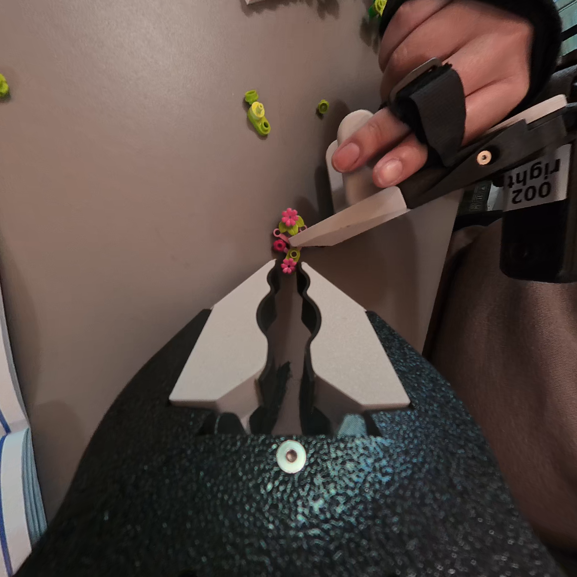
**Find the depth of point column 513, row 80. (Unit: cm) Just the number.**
11.6

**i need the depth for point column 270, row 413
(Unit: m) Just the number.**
0.157

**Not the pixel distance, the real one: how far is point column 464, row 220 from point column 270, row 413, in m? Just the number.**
0.397

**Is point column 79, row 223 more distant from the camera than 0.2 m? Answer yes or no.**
No.

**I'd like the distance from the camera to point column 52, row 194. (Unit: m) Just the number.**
0.096

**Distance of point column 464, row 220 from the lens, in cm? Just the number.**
36.9

